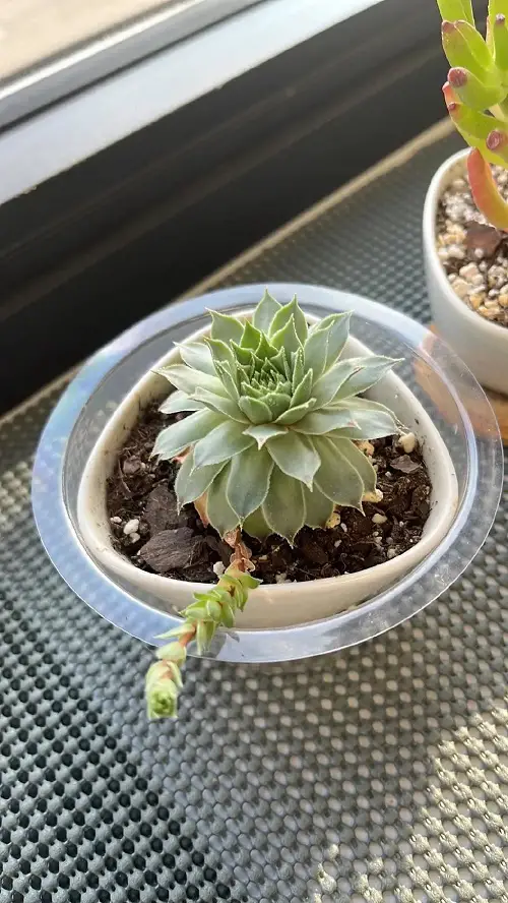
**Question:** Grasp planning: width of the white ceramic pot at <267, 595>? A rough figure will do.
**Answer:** Roughly 88 millimetres.

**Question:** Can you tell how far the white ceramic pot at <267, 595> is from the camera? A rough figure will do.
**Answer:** Roughly 267 millimetres.

